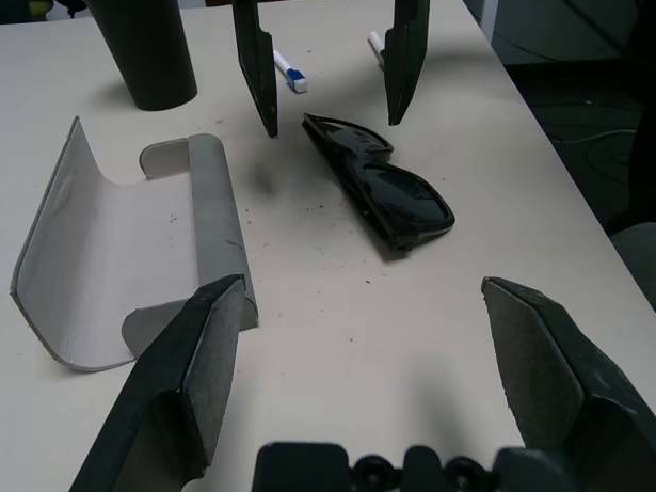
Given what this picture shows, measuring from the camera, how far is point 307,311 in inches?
7.61

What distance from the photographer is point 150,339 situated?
183 millimetres

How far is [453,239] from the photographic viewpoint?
21.8 centimetres

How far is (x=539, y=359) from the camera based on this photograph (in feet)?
0.291

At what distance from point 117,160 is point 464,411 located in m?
0.297

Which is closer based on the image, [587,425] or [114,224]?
[587,425]

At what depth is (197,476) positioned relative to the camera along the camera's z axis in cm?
8.4

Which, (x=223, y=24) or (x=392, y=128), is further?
(x=223, y=24)

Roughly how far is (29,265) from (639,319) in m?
0.247

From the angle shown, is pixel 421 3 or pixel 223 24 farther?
pixel 223 24

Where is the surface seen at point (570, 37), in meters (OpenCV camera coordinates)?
(1.065, -0.915, 1.823)

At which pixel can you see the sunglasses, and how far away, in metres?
(382, 192), 0.231 metres

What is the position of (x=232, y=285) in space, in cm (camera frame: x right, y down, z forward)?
(-2.5, 1.1, 11.1)

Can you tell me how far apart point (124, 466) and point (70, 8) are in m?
1.879

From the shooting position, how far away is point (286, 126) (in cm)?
33.1

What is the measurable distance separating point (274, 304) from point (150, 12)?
0.273 meters

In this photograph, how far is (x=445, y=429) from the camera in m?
0.147

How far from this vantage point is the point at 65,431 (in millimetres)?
161
